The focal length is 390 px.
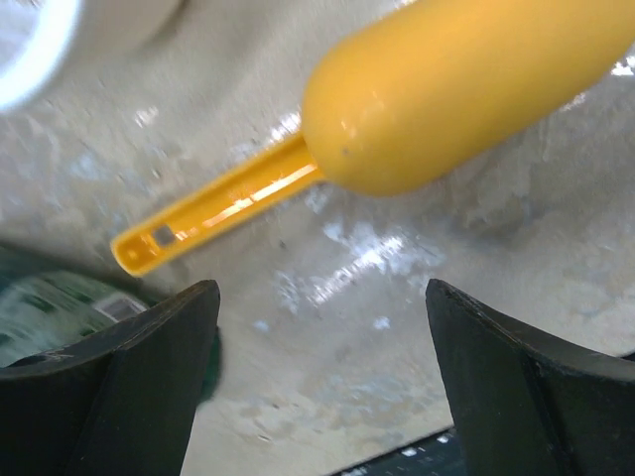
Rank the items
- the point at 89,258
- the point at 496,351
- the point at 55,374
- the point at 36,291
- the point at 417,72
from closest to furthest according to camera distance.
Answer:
the point at 55,374 → the point at 496,351 → the point at 417,72 → the point at 36,291 → the point at 89,258

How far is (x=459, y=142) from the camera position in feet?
0.40

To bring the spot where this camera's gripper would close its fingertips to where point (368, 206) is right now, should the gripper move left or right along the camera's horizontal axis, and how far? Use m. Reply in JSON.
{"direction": "right", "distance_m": 0.021}

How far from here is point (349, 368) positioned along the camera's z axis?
21.6cm

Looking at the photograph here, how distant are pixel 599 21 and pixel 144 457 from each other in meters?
0.16

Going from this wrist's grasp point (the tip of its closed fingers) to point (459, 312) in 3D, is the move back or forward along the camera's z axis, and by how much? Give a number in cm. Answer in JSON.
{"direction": "back", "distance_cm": 3.4}

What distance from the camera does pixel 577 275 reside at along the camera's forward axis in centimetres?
16.0

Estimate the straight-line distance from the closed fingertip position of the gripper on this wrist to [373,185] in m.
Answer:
0.04

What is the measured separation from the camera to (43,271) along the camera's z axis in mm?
214

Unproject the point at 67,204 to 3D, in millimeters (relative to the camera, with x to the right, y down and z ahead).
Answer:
(-154, -24, 232)

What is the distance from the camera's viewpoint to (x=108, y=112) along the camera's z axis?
0.20 metres

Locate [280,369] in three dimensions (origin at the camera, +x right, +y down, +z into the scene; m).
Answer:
(-0.027, 0.075, 0.232)

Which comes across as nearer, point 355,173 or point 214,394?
point 355,173

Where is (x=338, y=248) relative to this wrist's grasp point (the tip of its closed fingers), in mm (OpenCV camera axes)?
(8, -16, 39)

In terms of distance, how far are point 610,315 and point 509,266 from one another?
0.152ft

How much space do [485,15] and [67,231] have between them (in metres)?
0.25

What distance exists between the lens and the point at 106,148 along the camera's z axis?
206 millimetres

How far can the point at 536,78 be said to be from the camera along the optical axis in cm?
11.2

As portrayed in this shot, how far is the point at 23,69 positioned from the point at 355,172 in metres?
0.10

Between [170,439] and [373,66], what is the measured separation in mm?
120

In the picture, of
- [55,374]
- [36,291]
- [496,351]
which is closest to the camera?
[55,374]

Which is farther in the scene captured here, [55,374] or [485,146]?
[485,146]

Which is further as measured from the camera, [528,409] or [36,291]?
[36,291]

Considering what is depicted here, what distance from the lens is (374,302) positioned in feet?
0.64

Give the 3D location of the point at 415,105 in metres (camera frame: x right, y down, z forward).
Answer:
(0.026, -0.041, 0.115)

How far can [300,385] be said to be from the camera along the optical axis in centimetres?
23.2

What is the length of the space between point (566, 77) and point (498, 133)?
2.3 centimetres
